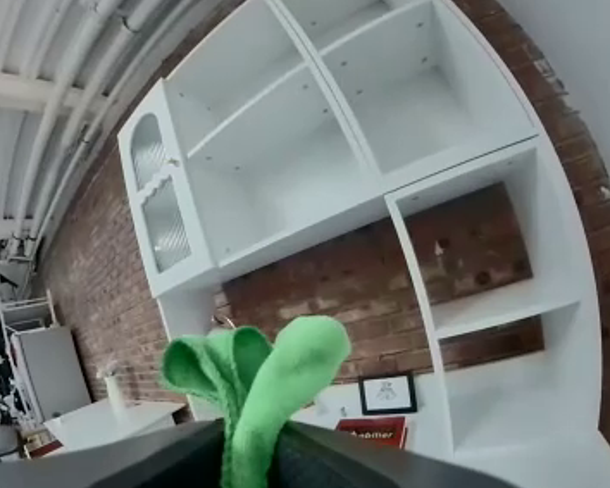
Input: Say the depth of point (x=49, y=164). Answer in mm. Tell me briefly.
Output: Measured from the camera, point (x=49, y=164) is 1512 millimetres away.
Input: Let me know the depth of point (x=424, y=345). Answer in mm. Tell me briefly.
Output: The range from the camera to point (x=424, y=345) is 705 millimetres.
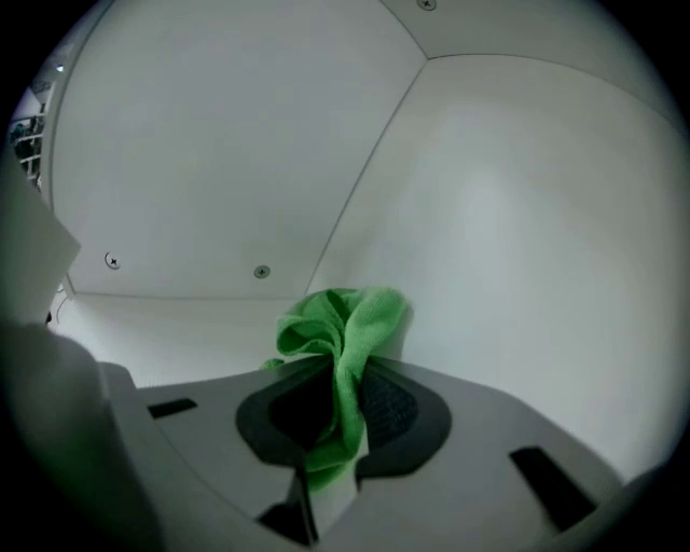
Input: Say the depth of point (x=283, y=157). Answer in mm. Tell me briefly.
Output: Measured from the camera, point (x=283, y=157) is 100 millimetres away.
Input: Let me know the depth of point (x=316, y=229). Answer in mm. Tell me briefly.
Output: The range from the camera to point (x=316, y=229) is 152 millimetres.
